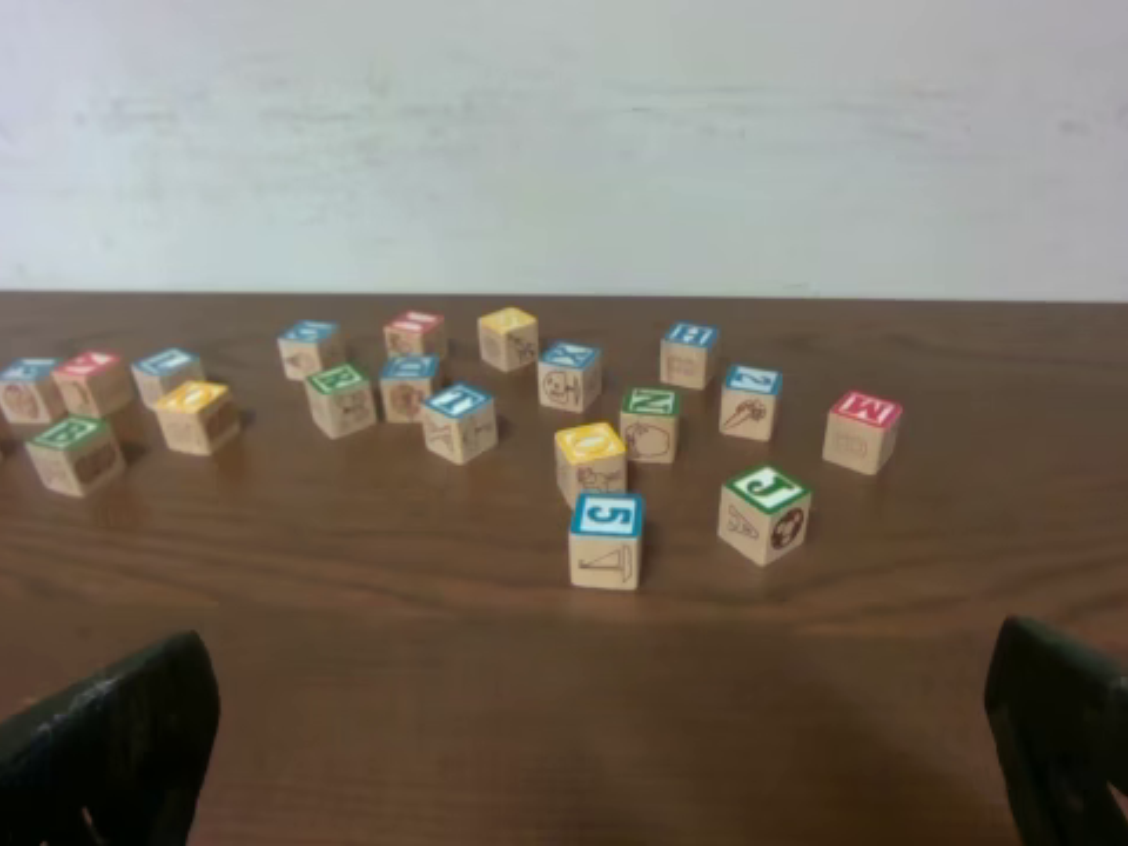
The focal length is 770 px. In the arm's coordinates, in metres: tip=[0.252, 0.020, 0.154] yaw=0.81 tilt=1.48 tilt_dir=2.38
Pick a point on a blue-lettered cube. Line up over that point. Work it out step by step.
Blue-lettered cube: at (572, 374)
Going straight down, the gripper lands: below the picture
Error right in the picture ~ -0.015 m
Error up in the picture ~ 0.342 m
Picture right, in the arm's axes = (cos(yaw), sin(yaw)) = (cos(0.81), sin(0.81)) = (0.689, 0.724)
Picture up, in the arm's axes = (-sin(yaw), cos(yaw)) = (-0.724, 0.689)
Move = error right * picture right + error up * picture up = -0.015 * (0.689, 0.724) + 0.342 * (-0.724, 0.689) = (-0.258, 0.225) m
Goal = tip + move = (0.252, 0.020) + (-0.258, 0.225) = (-0.006, 0.245) m
Length of the move = sqrt((-0.258)**2 + 0.225**2) = 0.342 m
Lined up before moving (within 0.02 m)? 0.342 >= 0.02, so no
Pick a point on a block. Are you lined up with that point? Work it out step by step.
Block: at (764, 497)
Going straight down, the gripper lands: below the picture
Error right in the picture ~ 0.075 m
Error up in the picture ~ 0.217 m
Picture right, in the arm's axes = (cos(yaw), sin(yaw)) = (cos(0.81), sin(0.81)) = (0.689, 0.724)
Picture up, in the arm's axes = (-sin(yaw), cos(yaw)) = (-0.724, 0.689)
Move = error right * picture right + error up * picture up = 0.075 * (0.689, 0.724) + 0.217 * (-0.724, 0.689) = (-0.105, 0.204) m
Goal = tip + move = (0.252, 0.020) + (-0.105, 0.204) = (0.147, 0.224) m
Length of the move = sqrt((-0.105)**2 + 0.204**2) = 0.229 m
Lined up (within 0.02 m)? 0.229 >= 0.02, so no
